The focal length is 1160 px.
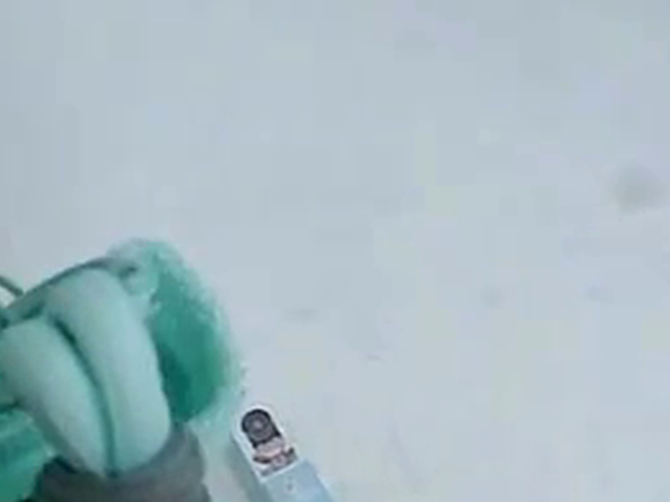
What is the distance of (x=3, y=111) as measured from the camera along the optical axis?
365 millimetres

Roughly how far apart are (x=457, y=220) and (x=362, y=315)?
0.153 ft

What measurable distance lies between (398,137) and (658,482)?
0.134 metres

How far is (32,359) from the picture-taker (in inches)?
4.55

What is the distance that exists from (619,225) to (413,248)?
69mm

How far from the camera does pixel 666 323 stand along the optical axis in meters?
0.383

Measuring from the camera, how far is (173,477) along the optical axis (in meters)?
0.118

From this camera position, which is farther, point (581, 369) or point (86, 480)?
point (581, 369)

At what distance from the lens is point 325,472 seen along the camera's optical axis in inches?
13.45

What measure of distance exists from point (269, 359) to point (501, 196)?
9.6 centimetres

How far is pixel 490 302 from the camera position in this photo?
37.4cm

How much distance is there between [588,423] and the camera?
0.365 meters

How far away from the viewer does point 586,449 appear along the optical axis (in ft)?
1.186

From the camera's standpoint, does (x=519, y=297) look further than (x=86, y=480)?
Yes

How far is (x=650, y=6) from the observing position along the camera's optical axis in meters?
0.429

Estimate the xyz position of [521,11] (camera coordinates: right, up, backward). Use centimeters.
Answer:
(6.2, 8.1, -41.8)

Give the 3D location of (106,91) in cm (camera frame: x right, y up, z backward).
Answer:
(-7.4, 5.2, -37.5)

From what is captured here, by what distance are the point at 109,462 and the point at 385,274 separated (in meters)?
0.256

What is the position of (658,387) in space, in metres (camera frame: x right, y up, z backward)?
(0.099, -0.043, -0.374)

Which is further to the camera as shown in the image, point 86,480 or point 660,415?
point 660,415

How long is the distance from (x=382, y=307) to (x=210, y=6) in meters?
0.118
